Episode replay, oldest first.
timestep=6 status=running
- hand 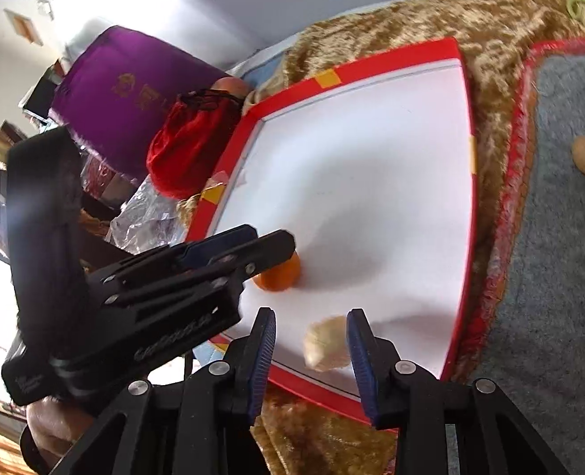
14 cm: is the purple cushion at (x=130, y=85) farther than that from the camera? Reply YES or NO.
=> YES.
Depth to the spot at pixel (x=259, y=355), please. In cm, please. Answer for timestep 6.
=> 8.9 cm.
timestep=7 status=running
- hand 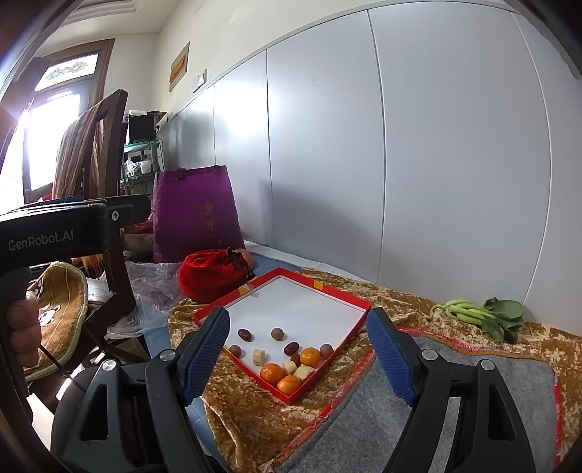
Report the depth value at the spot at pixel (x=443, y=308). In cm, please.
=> 40.7 cm.
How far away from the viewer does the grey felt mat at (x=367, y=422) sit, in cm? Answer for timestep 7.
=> 21.7 cm.
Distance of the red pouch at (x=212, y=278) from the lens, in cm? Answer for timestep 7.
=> 46.7 cm.
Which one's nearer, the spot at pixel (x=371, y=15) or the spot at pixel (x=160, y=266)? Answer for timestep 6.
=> The spot at pixel (x=160, y=266).
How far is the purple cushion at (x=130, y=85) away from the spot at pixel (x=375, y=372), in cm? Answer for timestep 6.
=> 50.5 cm.
